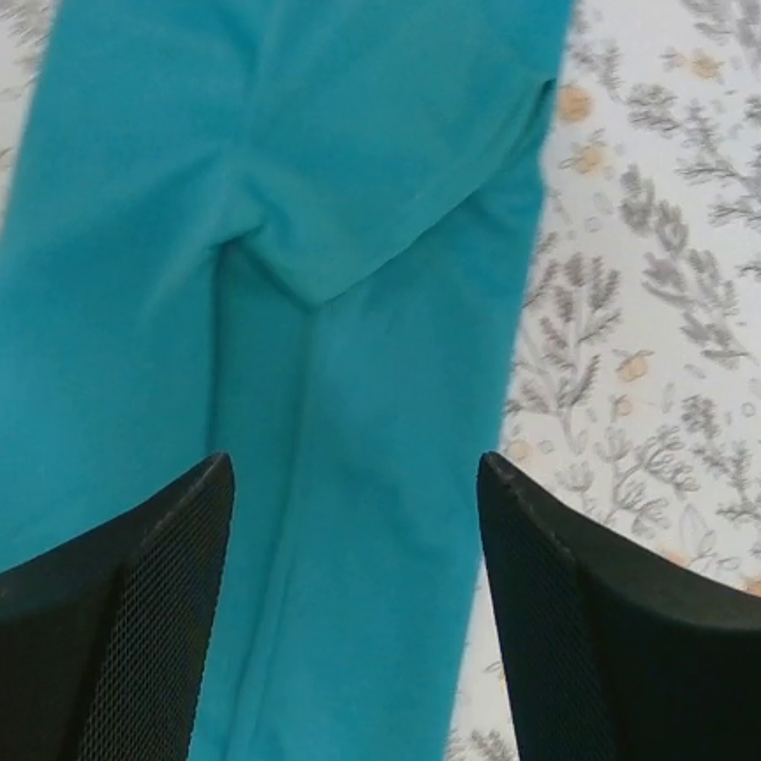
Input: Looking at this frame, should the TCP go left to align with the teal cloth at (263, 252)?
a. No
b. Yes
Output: b
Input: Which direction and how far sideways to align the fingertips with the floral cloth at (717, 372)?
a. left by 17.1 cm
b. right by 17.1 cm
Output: b
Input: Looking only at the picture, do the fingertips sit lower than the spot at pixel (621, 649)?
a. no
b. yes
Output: a
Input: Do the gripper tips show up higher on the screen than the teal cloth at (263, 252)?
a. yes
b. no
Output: b
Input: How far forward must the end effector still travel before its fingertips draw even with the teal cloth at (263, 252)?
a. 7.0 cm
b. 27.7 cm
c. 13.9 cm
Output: c
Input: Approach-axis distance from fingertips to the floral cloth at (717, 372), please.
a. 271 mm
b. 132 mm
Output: b
